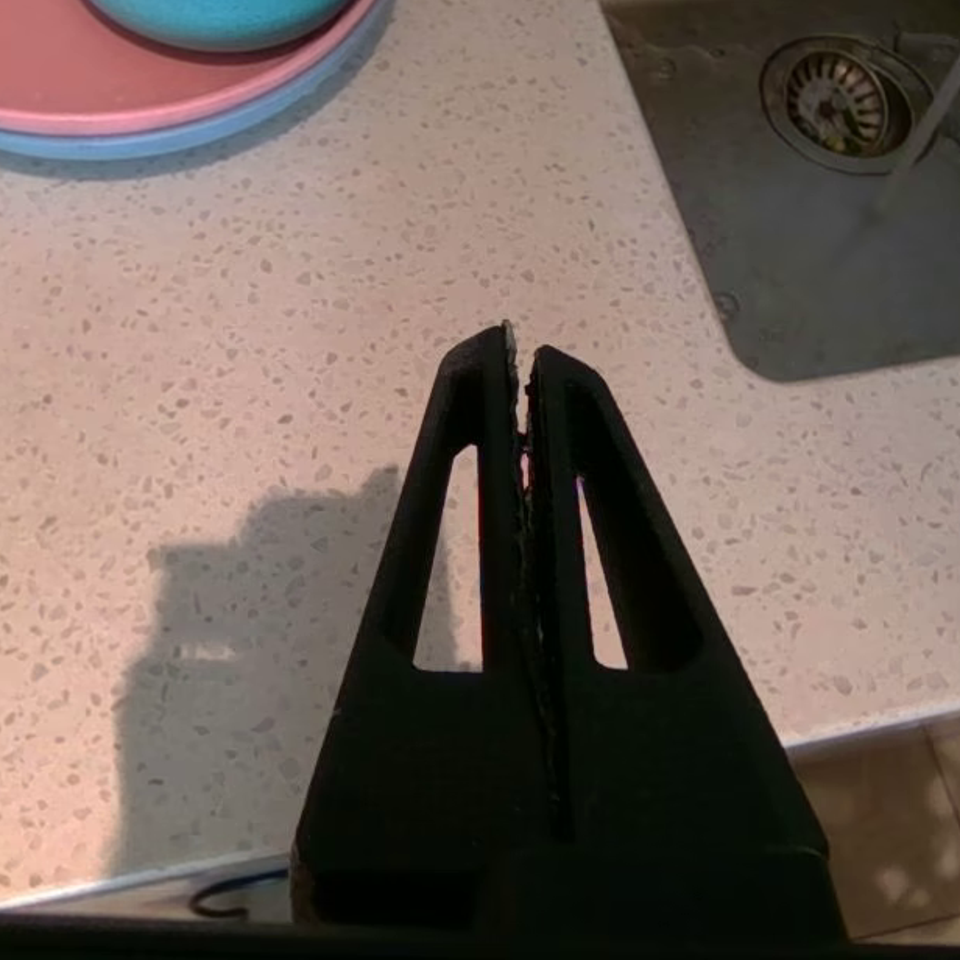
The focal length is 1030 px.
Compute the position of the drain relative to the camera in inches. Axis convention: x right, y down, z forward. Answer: 11.3, -8.7, 27.3
